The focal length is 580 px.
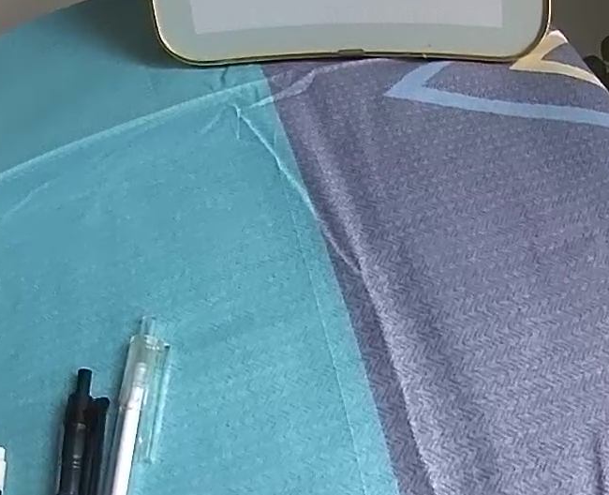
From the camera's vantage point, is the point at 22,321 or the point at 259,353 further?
the point at 22,321

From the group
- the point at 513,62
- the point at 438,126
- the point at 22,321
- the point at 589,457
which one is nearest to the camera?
the point at 589,457

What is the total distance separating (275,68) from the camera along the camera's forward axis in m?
0.282

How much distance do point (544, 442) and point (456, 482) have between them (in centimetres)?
3.1

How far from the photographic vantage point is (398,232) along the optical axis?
21.3 centimetres

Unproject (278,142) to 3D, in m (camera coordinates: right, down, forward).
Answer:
(-0.011, -0.046, 0.249)

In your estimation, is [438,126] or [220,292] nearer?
[220,292]

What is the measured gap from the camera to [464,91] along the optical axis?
0.838 ft

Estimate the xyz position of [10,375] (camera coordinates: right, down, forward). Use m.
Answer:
(-0.115, 0.046, 0.201)

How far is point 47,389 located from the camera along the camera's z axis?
0.639ft

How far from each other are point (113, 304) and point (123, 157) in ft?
0.265

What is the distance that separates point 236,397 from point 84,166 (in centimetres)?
14.6

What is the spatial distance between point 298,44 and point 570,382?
199 millimetres

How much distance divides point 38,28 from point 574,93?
34.8 centimetres

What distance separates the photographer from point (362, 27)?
268 mm

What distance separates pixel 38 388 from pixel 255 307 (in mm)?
88

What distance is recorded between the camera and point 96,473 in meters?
0.170

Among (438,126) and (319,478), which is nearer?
(319,478)

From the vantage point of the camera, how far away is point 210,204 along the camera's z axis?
234mm

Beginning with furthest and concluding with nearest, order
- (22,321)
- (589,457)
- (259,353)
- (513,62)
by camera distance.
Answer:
(513,62), (22,321), (259,353), (589,457)

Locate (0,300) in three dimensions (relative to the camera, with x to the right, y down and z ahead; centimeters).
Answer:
(-13.1, 1.8, 22.4)

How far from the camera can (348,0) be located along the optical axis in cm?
26.3

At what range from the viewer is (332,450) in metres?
0.168
